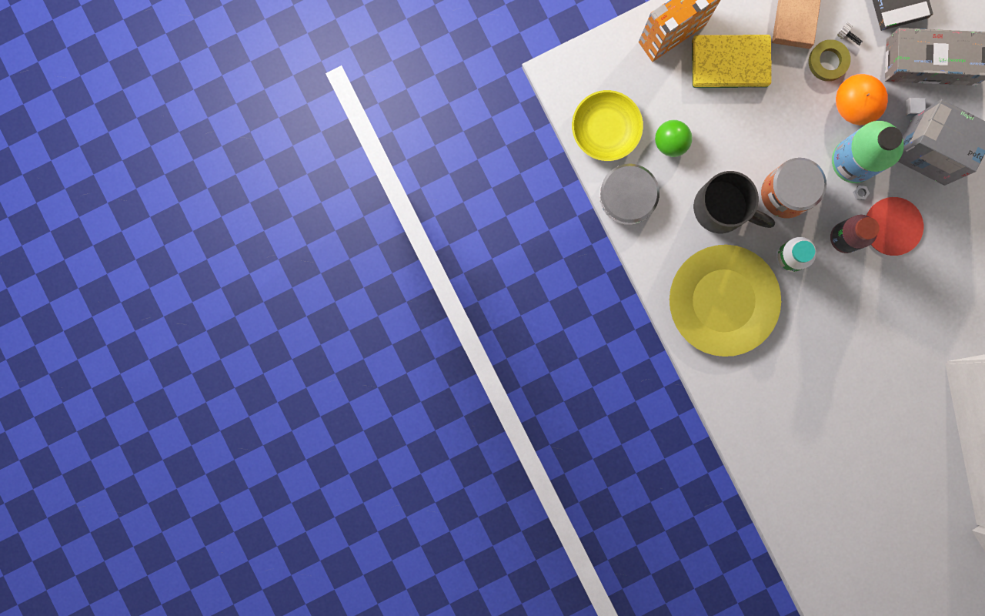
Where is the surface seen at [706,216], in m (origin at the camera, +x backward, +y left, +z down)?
(-2.233, -0.299, -0.127)

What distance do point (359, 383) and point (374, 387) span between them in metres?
0.03

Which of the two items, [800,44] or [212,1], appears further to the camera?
[212,1]

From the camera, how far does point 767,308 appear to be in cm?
230.0

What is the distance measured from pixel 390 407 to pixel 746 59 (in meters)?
1.01

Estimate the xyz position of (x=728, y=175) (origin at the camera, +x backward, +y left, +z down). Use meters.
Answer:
(-2.252, -0.332, -0.186)

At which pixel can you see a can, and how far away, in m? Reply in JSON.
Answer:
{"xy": [629, 194], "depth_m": 2.285}

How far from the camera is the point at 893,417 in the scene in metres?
2.30

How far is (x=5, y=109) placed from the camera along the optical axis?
9.771 ft

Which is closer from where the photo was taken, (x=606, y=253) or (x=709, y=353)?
(x=709, y=353)

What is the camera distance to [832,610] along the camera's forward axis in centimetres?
229.1

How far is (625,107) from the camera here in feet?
7.60

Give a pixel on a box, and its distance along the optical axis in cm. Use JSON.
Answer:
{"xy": [935, 57], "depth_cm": 225.4}

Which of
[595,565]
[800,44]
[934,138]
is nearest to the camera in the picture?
[934,138]

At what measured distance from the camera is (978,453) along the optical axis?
2.23 metres

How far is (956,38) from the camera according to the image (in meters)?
2.26

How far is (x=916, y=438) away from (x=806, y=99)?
0.52 m

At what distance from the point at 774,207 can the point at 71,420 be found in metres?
1.41

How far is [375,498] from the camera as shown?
2943 mm
